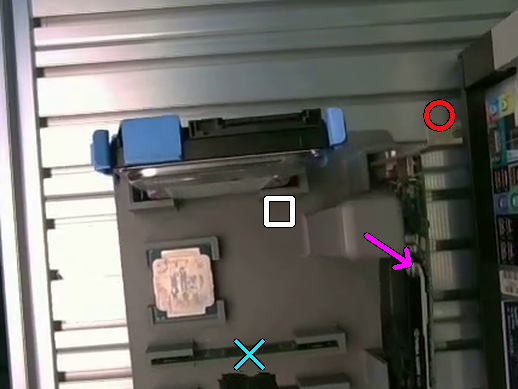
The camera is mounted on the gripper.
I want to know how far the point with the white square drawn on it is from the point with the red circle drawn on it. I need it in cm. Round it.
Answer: 15 cm.
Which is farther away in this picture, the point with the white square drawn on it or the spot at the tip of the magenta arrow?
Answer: The point with the white square drawn on it.
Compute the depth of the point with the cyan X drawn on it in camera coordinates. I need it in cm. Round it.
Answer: 34 cm.
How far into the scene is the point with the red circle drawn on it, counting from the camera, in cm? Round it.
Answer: 40 cm.
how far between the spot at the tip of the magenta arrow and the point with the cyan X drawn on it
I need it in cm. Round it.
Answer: 13 cm.
